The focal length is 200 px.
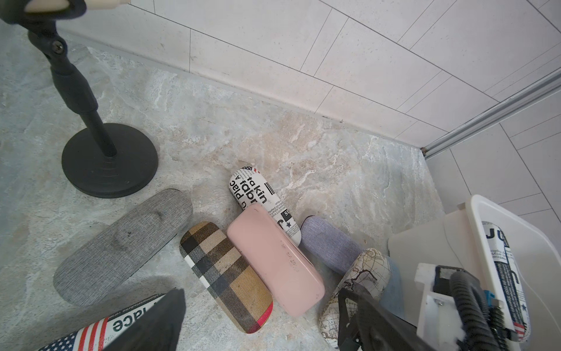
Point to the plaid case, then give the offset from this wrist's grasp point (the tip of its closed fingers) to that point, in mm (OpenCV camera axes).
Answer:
[224,273], offset (-64, 62, 167)

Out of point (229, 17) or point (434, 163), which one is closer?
point (229, 17)

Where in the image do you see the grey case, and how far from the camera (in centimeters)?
[121, 246], 23.1 centimeters

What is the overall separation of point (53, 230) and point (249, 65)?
41.8 centimetres

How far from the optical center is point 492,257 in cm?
29.1

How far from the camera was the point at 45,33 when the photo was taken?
5.68 inches

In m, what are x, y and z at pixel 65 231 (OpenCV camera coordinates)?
(-0.261, 0.055, 0.246)

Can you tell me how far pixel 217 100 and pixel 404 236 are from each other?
18.39 inches

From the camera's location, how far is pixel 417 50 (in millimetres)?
408

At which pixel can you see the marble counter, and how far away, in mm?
[334,170], 460 mm

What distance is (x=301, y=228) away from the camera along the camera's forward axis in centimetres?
35.0

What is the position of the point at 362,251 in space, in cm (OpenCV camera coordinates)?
(16.6, 11.6, 36.2)

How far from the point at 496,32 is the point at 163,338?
654 mm

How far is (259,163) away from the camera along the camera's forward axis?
390 millimetres

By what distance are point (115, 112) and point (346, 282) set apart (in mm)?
458

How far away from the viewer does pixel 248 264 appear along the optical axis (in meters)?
0.278

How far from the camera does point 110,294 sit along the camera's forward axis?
23.9 cm

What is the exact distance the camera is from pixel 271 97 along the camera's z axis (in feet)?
1.554

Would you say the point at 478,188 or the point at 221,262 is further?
the point at 478,188

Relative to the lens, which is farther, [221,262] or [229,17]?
[229,17]
